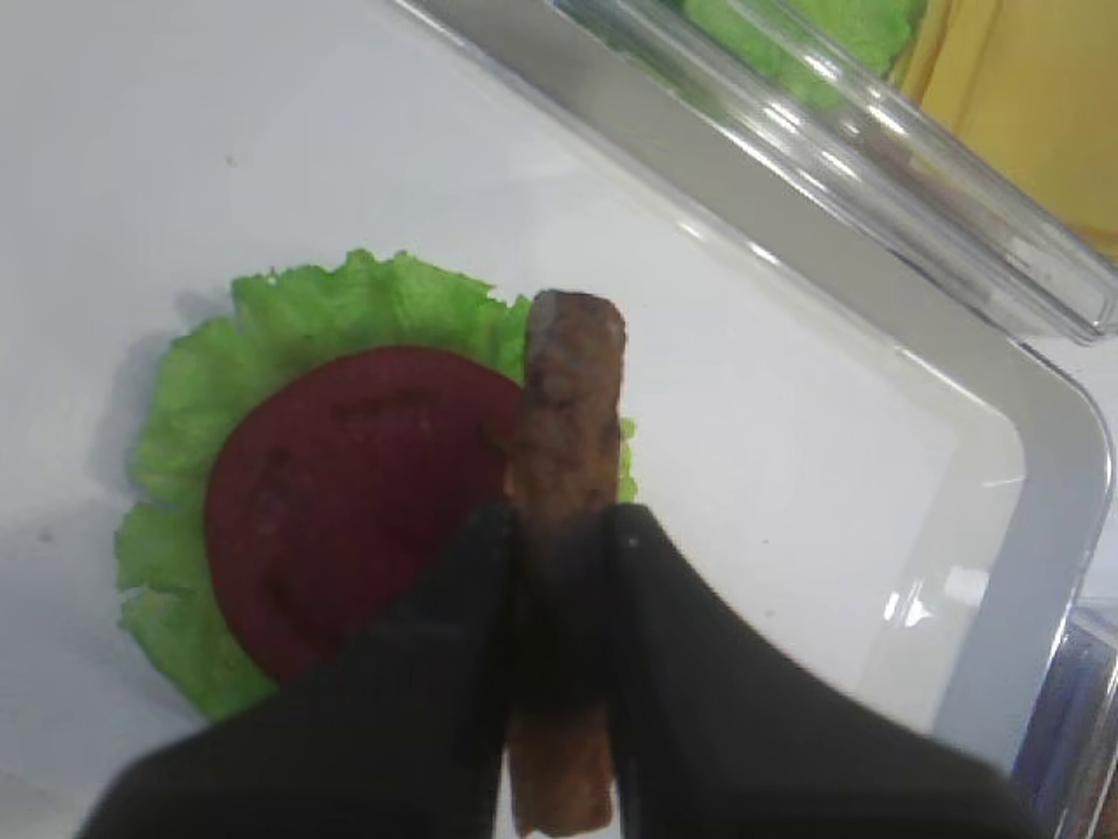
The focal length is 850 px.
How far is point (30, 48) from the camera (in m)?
0.201
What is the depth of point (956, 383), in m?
0.285
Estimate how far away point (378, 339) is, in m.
0.197
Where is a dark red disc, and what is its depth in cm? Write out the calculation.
Location: (343, 485)
Opposite edges: (218, 604), (472, 364)
Apparent span = √((472 - 218)² + (604 - 364)²) = 349 px
Real span ≈ 7.4 cm
Depth = focal length × real span / apparent span = 850 × 7.4 / 349 = 18.0 cm
